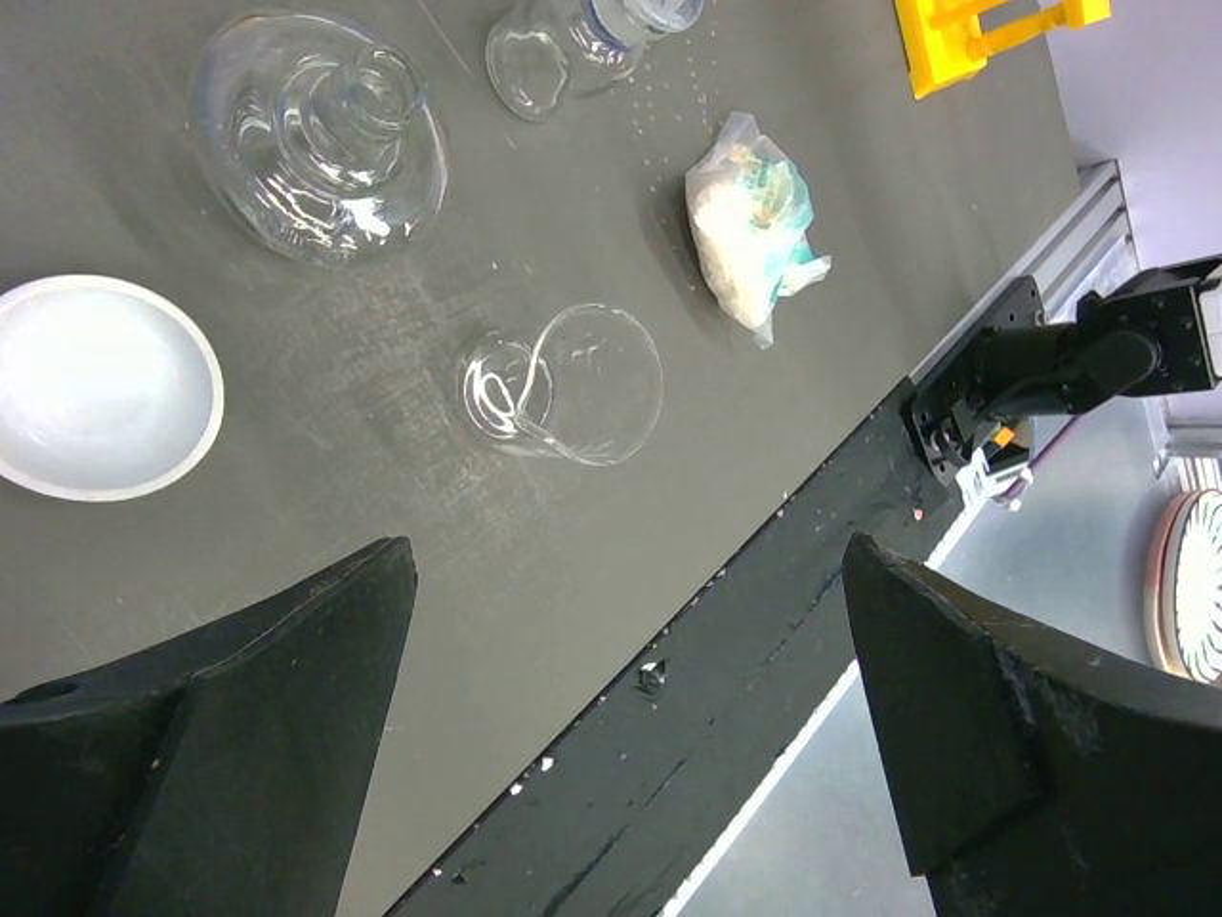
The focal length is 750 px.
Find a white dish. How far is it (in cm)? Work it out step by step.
Position in the image: (111, 390)
Endpoints: (111, 279), (111, 499)
Span in the image = 499 - 279 = 220 px
Real span: about 6.4 cm
Distance from the camera = focal length * real span / span in the image = 750 * 6.4 / 220 = 21.8 cm
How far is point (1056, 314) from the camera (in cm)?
62.2
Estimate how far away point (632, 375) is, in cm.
36.0
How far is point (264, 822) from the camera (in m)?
0.090
